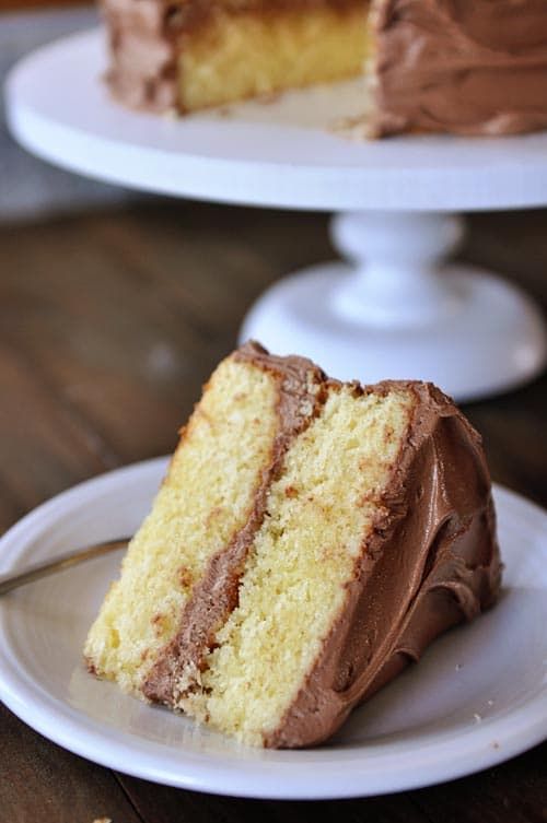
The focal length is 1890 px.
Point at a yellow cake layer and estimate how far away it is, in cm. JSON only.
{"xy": [302, 561], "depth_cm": 53.3}
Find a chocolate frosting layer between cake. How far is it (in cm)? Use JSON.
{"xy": [234, 555], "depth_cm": 54.6}
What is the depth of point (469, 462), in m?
0.544
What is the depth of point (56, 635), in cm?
55.8
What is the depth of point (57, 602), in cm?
57.4
